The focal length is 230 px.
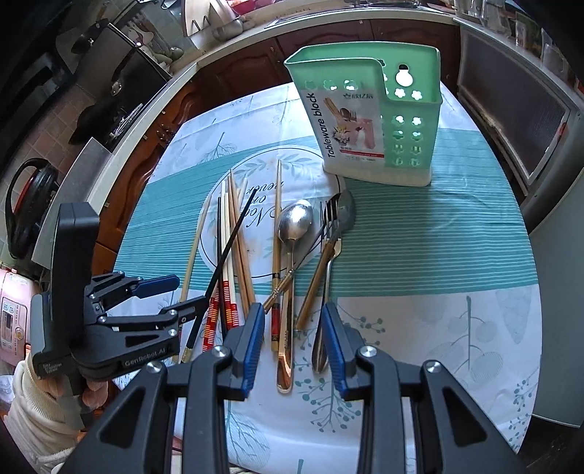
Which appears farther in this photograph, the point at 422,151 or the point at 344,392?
the point at 422,151

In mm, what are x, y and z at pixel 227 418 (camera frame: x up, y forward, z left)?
(-174, 179, 68)

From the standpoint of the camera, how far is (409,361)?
0.501 feet

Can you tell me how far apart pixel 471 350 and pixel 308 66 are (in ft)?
0.89

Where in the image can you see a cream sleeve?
(33, 419)

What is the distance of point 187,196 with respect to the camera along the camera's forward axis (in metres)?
0.34

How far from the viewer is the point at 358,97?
5.57 inches

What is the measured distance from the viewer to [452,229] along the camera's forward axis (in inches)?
7.16

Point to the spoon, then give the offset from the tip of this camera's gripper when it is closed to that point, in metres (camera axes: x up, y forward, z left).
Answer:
[292,233], offset (0.054, 0.101, 0.002)

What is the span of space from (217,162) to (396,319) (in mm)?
354

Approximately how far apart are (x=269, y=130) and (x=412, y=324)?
35.0 centimetres

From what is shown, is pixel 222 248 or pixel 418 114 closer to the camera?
pixel 418 114

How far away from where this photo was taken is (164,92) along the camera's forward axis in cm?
51.3

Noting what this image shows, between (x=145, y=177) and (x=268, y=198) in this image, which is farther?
(x=145, y=177)

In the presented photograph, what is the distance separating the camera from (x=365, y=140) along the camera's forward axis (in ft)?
0.60

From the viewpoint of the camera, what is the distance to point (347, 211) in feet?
0.70

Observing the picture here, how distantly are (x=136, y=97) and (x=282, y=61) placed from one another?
1.975ft

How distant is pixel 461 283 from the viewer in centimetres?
16.0

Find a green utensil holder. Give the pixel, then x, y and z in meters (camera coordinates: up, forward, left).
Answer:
(368, 120), at (0.112, 0.160, -0.065)

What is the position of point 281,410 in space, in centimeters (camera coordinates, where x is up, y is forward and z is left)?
(-14.7, 16.9, 1.0)
